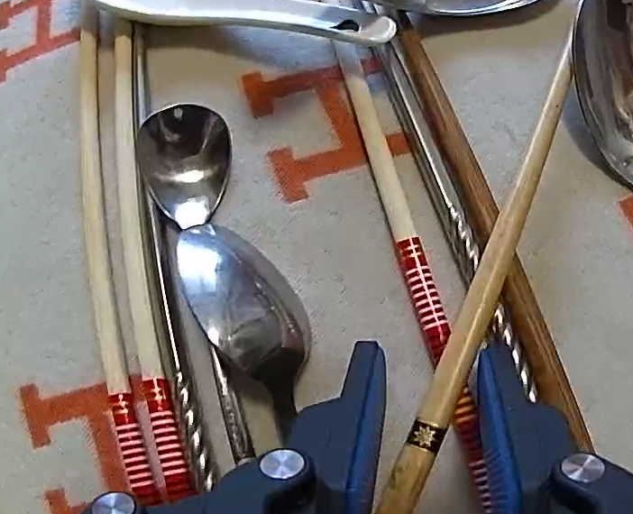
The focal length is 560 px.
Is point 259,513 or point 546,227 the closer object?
point 259,513

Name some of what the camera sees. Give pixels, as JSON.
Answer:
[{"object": "black-and-gold band", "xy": [426, 435]}]

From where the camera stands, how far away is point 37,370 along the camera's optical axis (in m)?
0.137

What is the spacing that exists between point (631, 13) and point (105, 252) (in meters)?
0.166

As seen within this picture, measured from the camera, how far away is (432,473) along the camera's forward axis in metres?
0.122

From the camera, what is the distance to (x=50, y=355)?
0.452ft

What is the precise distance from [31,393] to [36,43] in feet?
0.395

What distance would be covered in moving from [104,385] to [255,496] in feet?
0.244

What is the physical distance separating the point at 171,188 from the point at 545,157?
0.331 feet

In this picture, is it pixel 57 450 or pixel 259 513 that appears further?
pixel 57 450

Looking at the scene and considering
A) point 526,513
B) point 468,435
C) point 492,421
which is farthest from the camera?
point 468,435

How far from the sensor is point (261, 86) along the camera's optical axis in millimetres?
159

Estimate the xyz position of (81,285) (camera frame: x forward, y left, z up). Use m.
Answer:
(0.144, 0.065, -0.008)

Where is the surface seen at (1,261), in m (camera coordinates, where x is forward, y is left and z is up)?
(0.147, 0.095, -0.003)

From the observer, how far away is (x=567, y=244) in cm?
13.7

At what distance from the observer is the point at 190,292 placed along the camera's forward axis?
12.8 centimetres

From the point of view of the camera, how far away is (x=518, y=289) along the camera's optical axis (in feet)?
0.434

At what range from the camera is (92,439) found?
5.13 inches
